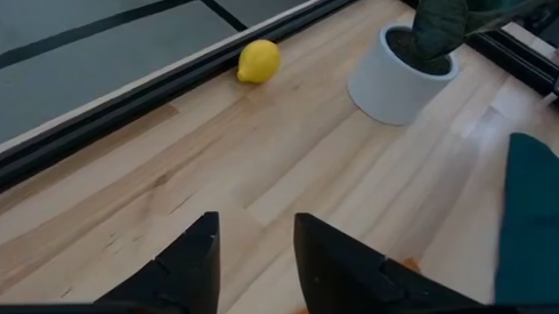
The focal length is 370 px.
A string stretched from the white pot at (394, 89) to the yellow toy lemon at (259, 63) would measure 15.0 cm.
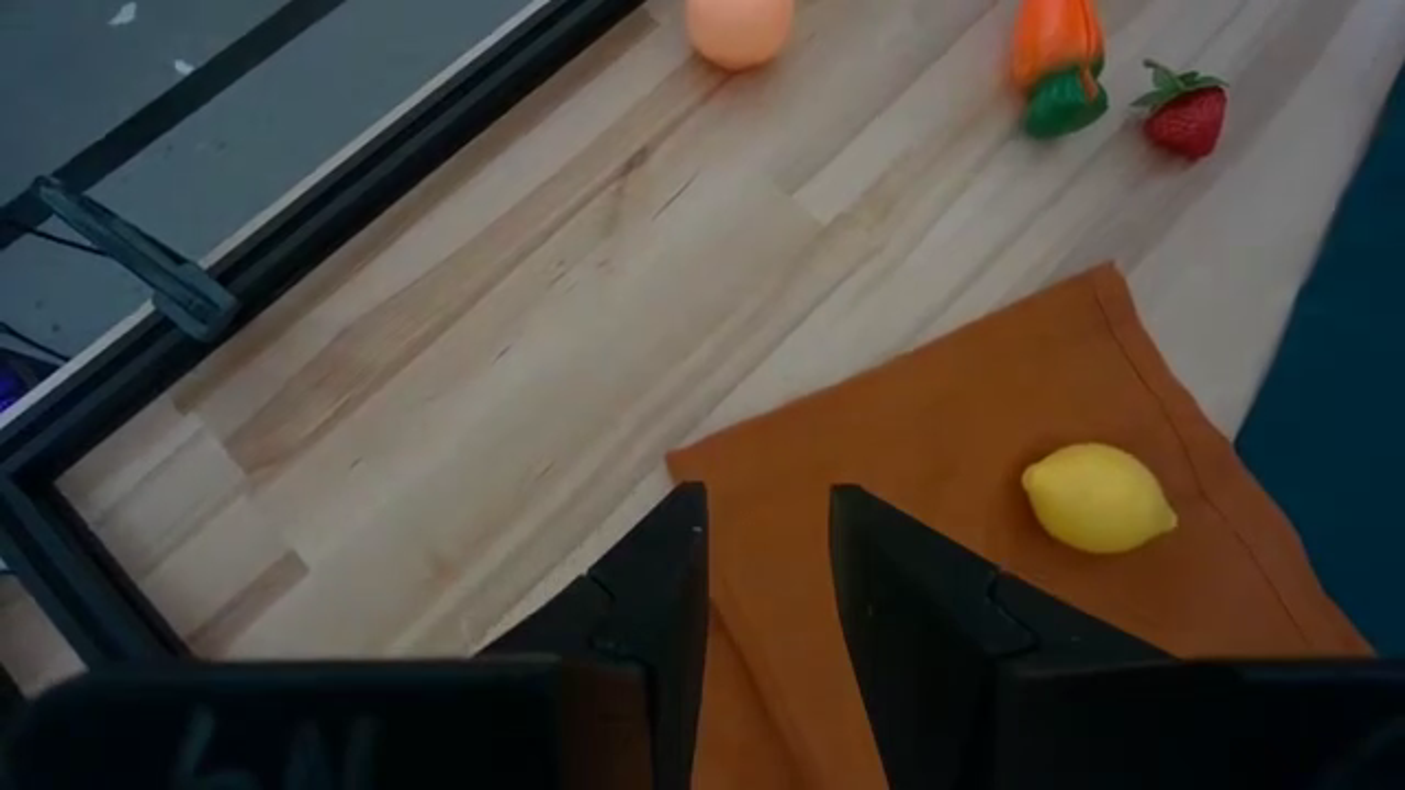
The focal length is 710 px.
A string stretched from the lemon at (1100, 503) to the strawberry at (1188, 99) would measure 20.8 cm.
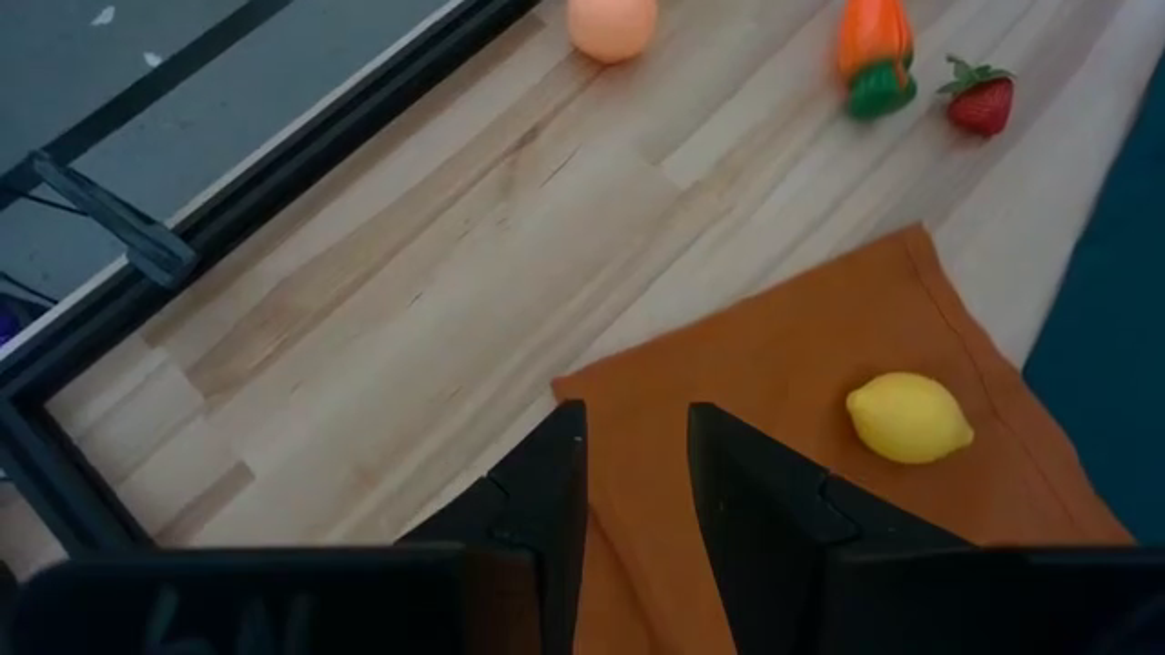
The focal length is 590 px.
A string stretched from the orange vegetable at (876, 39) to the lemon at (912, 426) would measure 22.0 cm.
